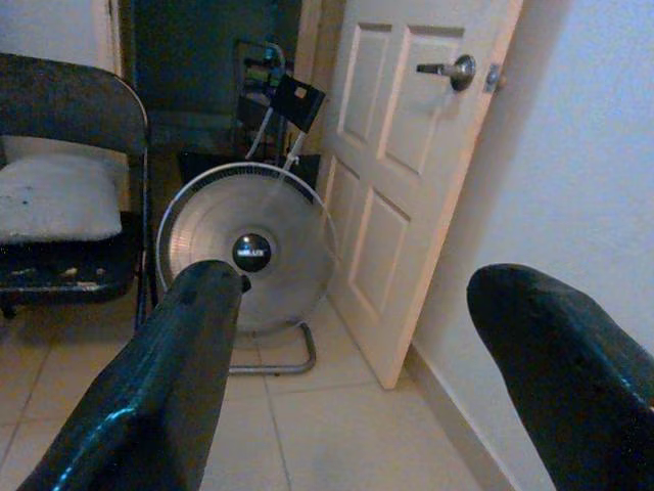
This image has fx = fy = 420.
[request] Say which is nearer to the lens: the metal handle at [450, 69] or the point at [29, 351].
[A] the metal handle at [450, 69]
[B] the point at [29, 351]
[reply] A
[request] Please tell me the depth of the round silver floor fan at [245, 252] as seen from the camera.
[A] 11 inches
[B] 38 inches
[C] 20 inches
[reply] B
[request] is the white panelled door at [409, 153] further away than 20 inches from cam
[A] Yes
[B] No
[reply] A
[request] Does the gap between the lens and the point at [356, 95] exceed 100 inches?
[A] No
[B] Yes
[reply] A
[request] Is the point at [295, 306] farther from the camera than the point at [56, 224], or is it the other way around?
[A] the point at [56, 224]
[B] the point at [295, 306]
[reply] B
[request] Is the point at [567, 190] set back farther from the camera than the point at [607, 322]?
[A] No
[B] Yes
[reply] B
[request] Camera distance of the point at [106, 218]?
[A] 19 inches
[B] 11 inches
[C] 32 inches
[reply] C
